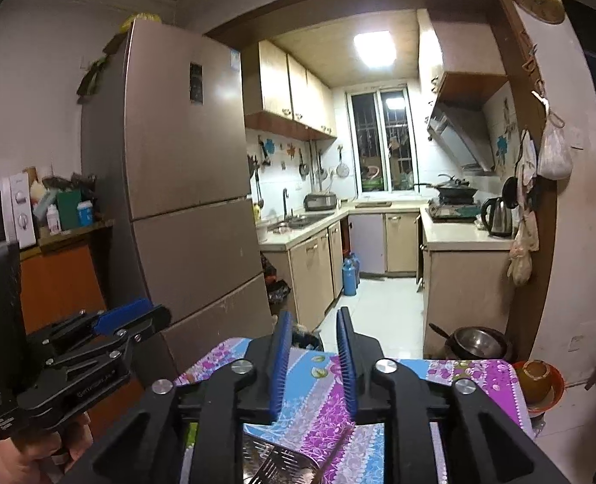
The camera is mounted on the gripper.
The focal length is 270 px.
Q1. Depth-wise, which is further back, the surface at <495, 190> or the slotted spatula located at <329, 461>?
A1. the surface at <495, 190>

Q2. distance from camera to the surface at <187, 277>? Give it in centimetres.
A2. 82.1 centimetres

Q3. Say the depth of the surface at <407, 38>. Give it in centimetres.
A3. 158.4 centimetres

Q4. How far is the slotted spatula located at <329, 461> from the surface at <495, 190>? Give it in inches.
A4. 71.3 inches

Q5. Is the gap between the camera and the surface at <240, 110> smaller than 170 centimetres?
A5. yes

